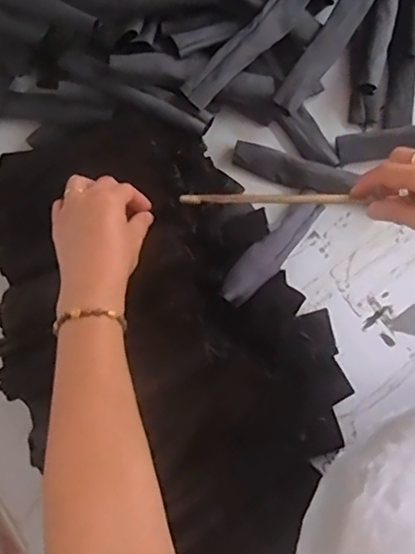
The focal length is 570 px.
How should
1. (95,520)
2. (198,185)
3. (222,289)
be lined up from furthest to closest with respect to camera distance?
1. (198,185)
2. (222,289)
3. (95,520)

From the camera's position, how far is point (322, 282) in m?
0.660

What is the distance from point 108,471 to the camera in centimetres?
37.0

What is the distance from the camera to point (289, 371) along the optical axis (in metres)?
0.592

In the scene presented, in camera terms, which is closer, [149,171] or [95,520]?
[95,520]

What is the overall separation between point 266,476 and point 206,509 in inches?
2.52

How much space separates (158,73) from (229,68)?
0.079 metres

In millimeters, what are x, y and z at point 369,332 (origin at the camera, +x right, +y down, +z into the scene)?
(180, 60, 654)

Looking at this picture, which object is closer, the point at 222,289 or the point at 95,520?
the point at 95,520

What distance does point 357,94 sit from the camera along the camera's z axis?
0.659 m

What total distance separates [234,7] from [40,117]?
0.261m

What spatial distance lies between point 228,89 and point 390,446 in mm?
398

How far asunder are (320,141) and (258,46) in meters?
0.135

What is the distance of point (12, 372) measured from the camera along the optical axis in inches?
22.25

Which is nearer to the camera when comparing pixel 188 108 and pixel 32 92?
pixel 188 108

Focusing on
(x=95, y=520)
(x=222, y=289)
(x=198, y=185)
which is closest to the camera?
(x=95, y=520)

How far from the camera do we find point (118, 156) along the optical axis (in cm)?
60.4

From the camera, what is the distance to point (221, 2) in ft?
1.959

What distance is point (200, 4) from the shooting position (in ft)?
1.984

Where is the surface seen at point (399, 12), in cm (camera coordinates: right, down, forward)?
(23.1, -31.5, 64.0)

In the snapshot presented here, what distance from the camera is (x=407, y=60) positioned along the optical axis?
641 mm

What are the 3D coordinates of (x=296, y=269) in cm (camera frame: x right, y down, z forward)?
(10.3, -1.1, 66.2)
